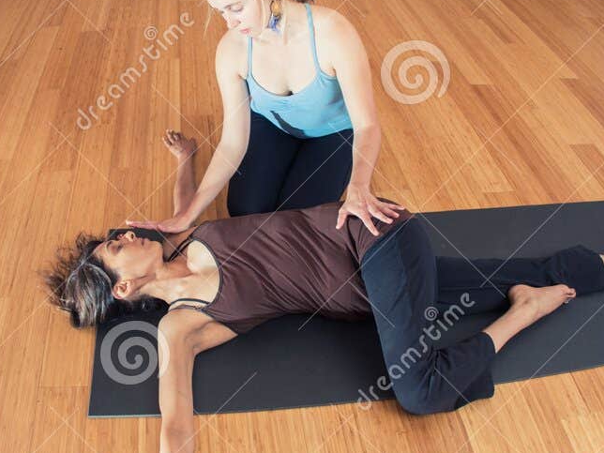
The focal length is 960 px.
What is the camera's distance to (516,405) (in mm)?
2469

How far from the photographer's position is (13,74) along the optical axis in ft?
14.0

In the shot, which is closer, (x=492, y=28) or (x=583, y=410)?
(x=583, y=410)

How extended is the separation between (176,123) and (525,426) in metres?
1.94

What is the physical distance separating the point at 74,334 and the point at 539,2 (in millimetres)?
3336

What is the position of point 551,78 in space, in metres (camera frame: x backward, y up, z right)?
(-4.17, 0.64, 1.07)

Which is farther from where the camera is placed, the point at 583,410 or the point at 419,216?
the point at 419,216

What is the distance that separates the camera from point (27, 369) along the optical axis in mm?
2606

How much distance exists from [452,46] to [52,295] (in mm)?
2608

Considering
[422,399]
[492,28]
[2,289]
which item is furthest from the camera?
[492,28]

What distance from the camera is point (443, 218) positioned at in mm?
3169

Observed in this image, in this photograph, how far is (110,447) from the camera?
2.37 m

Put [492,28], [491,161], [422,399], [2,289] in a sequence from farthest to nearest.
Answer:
1. [492,28]
2. [491,161]
3. [2,289]
4. [422,399]

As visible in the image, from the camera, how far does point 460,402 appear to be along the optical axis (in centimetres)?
240

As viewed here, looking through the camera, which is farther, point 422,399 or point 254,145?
point 254,145

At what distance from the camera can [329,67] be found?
9.22 feet

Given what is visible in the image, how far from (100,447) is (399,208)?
0.97 m

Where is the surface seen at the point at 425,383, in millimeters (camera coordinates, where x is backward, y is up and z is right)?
(-2342, -382, 300)

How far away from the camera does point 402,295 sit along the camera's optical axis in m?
2.36

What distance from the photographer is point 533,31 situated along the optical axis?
468 cm

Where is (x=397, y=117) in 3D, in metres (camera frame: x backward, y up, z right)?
(-3.86, 0.44, 0.38)

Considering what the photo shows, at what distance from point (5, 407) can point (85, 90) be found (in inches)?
76.7

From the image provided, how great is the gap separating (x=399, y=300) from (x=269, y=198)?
0.80 m
